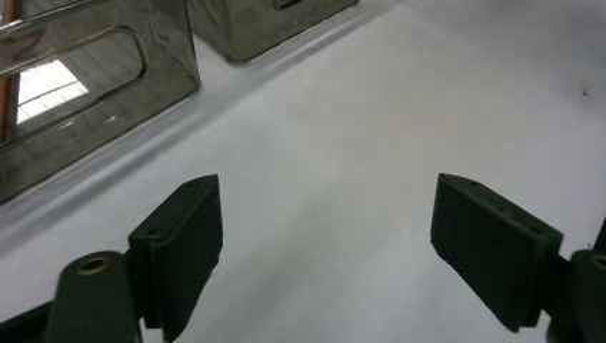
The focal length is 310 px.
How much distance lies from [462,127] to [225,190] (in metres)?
0.167

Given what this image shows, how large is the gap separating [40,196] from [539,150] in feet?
0.996

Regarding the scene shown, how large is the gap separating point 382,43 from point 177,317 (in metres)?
0.253

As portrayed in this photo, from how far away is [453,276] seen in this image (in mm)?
158

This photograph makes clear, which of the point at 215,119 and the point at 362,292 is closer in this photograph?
the point at 362,292

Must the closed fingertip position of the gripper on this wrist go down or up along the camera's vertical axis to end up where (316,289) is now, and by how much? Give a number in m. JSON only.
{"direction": "down", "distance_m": 0.050}

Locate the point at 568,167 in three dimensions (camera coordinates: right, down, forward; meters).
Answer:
(0.180, -0.002, 0.207)

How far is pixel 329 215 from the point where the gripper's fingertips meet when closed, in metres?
0.059

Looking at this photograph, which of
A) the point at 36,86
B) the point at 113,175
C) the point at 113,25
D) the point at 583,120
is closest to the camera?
the point at 113,25

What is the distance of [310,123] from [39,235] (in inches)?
6.08

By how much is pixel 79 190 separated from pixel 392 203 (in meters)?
0.168

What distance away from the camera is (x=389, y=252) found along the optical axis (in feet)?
0.529

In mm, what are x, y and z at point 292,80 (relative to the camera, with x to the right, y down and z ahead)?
(-7, -64, 221)

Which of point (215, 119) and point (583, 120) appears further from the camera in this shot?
point (583, 120)

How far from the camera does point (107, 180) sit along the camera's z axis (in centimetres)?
16.4

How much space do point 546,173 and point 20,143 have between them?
294 mm

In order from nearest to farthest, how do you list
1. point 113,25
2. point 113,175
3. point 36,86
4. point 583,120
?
1. point 113,25
2. point 113,175
3. point 36,86
4. point 583,120

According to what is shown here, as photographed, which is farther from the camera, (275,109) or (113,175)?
(275,109)

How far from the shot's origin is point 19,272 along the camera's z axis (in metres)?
0.135

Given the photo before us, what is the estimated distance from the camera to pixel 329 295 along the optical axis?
5.77 inches

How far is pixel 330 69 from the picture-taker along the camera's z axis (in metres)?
0.232

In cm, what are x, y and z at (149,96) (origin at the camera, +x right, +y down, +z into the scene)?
(-8.6, -4.2, 17.5)

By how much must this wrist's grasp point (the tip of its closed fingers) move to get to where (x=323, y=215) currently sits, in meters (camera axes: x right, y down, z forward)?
(0.001, 0.017, 0.056)

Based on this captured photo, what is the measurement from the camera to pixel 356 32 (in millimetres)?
261

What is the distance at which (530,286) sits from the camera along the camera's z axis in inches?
2.59

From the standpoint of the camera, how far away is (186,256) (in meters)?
0.073

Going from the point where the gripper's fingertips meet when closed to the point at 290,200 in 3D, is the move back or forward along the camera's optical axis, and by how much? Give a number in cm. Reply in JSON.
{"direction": "forward", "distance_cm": 5.8}
